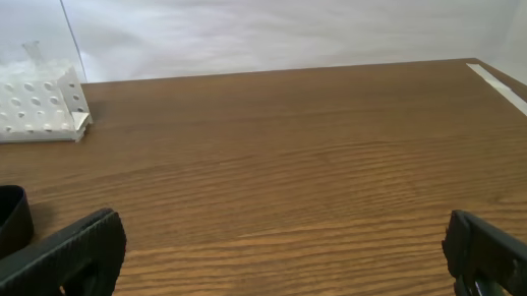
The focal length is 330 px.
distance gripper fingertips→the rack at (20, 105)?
About 44.5cm.
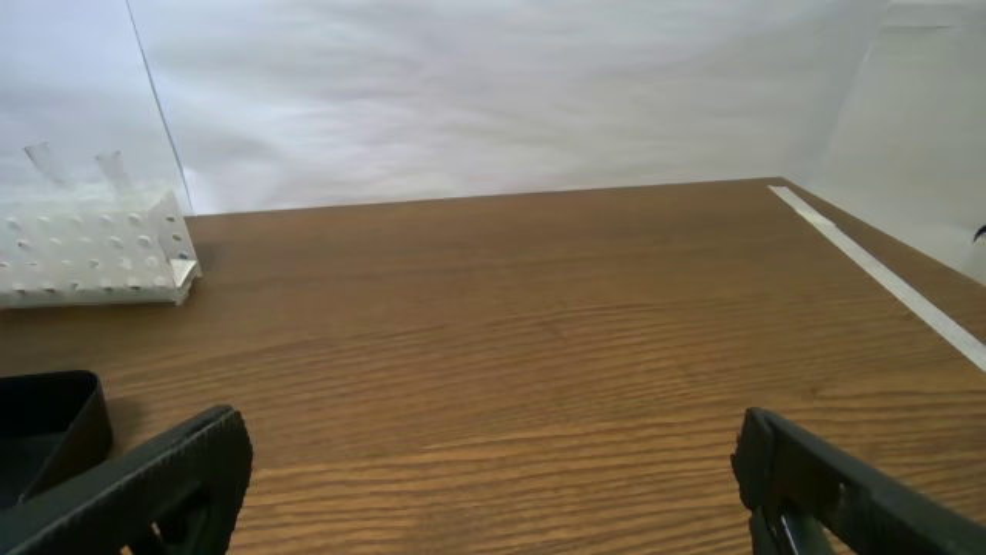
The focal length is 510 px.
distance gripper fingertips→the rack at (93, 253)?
About 44.7cm.
